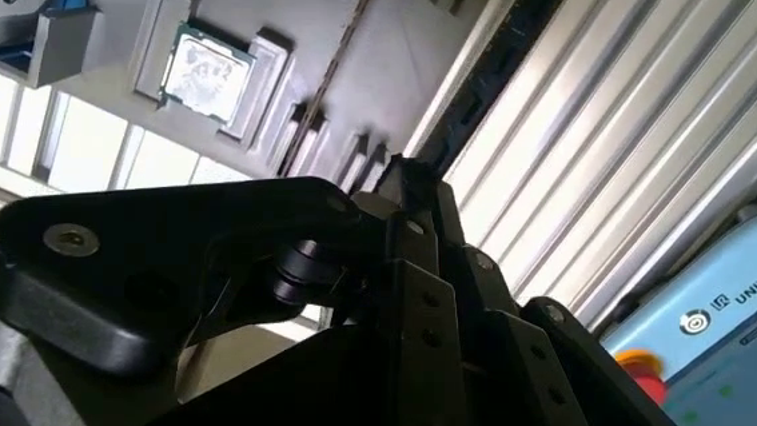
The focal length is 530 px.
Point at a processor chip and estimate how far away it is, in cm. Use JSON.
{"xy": [207, 71], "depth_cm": 24.8}
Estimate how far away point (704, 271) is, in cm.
28.9
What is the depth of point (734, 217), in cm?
30.7
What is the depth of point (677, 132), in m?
0.283
